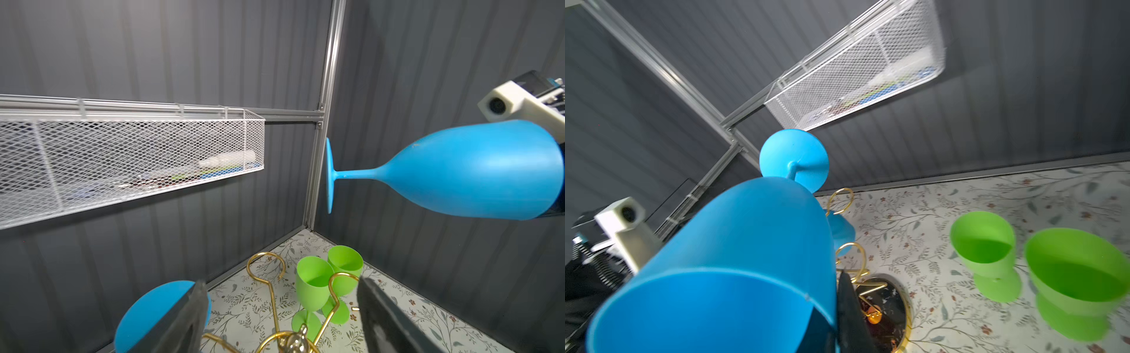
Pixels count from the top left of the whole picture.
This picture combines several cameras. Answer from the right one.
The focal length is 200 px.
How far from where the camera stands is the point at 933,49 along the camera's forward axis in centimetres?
30.9

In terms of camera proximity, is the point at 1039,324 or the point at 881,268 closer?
the point at 1039,324

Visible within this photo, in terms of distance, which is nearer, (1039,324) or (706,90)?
(1039,324)

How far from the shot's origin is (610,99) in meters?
0.60

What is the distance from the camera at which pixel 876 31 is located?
0.963 feet

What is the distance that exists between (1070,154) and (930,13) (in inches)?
18.30

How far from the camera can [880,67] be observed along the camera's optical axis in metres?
0.39

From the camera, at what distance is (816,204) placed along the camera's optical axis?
114 millimetres

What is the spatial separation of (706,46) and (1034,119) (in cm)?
87.9

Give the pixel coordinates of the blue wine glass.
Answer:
[736,250]

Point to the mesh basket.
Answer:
[855,80]

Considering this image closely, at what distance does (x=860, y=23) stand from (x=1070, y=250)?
1.550ft

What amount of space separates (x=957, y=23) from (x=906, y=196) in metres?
0.43

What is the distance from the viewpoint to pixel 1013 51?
0.36 meters

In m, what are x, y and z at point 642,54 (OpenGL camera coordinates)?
(-0.660, 0.372, -0.665)

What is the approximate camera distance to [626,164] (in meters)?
0.61

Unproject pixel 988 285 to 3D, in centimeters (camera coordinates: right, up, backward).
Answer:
(29.4, -20.5, -38.7)

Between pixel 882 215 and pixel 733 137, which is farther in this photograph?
pixel 733 137

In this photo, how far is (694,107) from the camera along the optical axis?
768 mm
